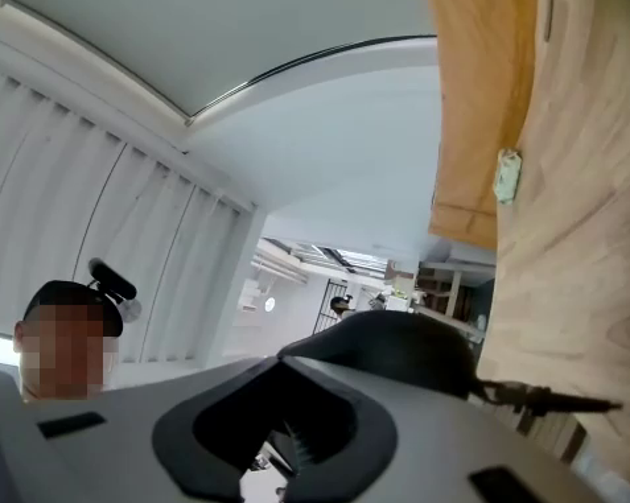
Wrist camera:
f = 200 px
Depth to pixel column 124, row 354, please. About 1238mm.
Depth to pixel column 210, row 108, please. About 1086mm.
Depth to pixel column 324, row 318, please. About 5887mm.
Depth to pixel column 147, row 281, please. About 1415mm.
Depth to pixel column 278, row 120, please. About 882mm.
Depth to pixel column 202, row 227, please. About 1866mm.
